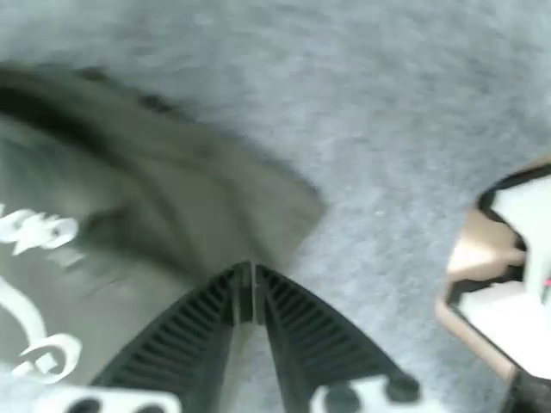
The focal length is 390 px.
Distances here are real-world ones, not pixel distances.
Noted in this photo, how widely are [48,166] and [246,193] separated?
0.305 feet

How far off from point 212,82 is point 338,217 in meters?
0.091

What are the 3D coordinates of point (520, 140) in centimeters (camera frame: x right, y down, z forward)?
(11.7, -3.2, 18.5)

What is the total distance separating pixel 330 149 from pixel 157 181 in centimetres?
8.9

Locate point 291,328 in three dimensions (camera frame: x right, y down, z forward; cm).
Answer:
(0.4, 3.1, 10.1)

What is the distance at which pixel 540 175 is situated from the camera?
0.609ft

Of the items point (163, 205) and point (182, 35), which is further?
point (163, 205)

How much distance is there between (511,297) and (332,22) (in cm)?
15.6

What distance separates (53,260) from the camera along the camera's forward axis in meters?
0.189

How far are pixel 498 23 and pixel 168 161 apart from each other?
0.543 feet

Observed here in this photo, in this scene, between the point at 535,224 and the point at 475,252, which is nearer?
the point at 535,224

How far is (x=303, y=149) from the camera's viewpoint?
192mm

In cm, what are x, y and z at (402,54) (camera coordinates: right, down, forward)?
(5.8, -7.0, 17.8)

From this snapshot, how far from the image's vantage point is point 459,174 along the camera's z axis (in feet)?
0.624

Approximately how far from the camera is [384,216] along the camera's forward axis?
0.199 m

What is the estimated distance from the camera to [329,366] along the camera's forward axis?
8.6cm

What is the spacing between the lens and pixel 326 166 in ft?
0.635

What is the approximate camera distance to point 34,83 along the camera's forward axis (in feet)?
0.612

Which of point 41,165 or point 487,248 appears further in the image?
point 487,248

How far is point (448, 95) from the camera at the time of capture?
0.596 ft

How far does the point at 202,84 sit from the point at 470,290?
0.566 ft
